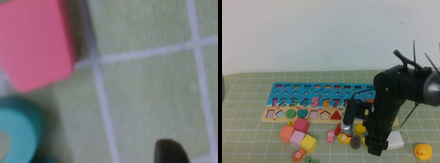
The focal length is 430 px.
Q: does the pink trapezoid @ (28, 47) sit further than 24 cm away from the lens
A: no
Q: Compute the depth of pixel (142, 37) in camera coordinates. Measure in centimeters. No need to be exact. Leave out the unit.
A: 16
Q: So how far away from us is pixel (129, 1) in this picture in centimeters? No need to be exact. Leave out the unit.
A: 16
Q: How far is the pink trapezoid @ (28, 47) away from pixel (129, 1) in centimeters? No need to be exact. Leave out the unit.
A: 4
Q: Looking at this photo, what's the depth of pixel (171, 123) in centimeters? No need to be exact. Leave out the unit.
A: 17
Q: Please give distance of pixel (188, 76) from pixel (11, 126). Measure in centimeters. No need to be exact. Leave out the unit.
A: 7
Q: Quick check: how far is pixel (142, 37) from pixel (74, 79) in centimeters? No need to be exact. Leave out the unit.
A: 3
